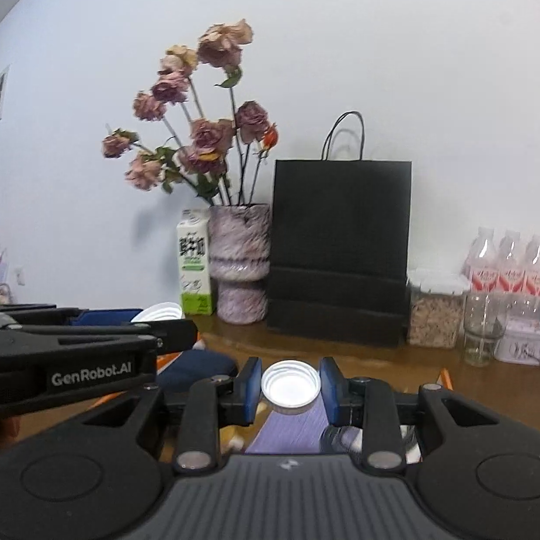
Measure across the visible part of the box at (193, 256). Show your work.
Physical size ≈ 23.9 cm
Edges: (191, 210), (197, 314)
Apparent size = √((197 − 191)² + (314 − 210)²) = 104 px
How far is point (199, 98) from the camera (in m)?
0.695
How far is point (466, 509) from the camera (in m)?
0.038
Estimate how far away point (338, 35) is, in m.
0.552
